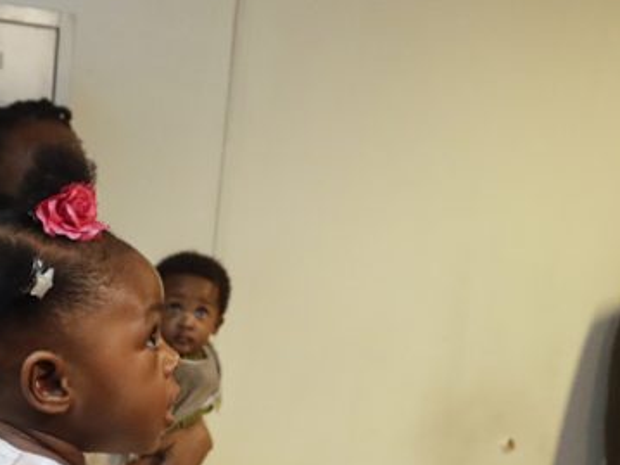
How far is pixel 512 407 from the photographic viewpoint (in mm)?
3181

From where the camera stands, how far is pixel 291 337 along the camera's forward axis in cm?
295

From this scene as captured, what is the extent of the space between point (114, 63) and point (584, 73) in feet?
4.10

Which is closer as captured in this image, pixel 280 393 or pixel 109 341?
pixel 109 341

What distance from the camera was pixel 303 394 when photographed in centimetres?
298

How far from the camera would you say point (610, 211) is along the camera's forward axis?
322 centimetres

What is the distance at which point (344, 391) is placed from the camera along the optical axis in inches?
119

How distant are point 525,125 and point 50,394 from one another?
2.08 meters

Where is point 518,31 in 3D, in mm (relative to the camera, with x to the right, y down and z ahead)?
(546, -523, 3050)

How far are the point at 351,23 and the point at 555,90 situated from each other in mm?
605

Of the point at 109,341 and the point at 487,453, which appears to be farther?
the point at 487,453

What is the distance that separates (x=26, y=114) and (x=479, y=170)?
47.5 inches

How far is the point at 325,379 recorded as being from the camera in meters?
3.00

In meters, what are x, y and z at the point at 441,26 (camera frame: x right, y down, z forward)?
(0.33, -0.52, 2.98)

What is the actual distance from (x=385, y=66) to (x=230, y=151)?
0.45 metres

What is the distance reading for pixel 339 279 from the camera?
2981 mm

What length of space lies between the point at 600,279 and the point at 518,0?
2.62ft

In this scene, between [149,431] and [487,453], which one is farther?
[487,453]

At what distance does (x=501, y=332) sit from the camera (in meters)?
3.15

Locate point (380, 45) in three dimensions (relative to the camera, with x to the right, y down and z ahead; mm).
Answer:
(178, -464, 2932)

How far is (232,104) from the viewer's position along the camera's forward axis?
2.83 meters
